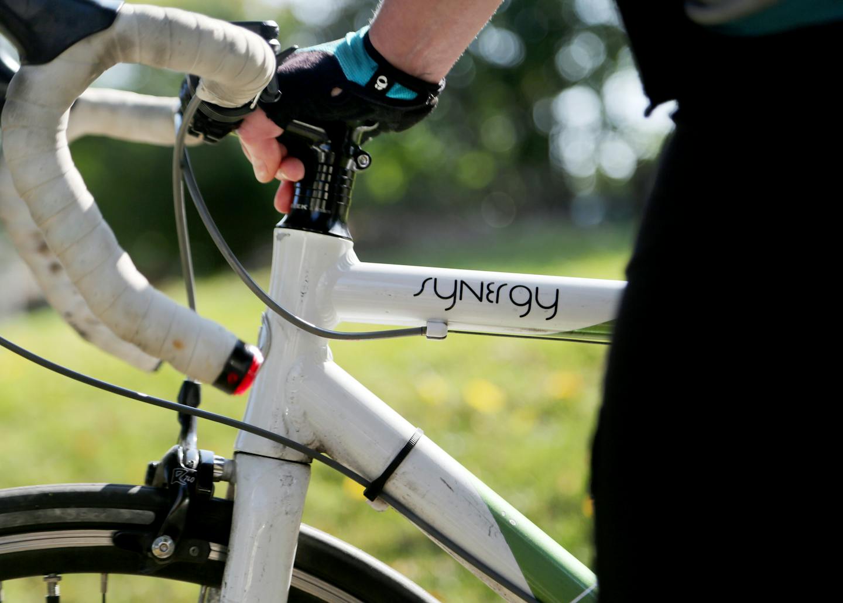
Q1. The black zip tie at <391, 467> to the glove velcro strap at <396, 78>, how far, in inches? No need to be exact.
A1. The black zip tie at <391, 467> and the glove velcro strap at <396, 78> sit about 9 inches from each other.

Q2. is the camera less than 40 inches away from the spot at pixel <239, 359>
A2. Yes.

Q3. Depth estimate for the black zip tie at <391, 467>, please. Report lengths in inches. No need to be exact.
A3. From where the picture was taken, the black zip tie at <391, 467> is about 30 inches away.

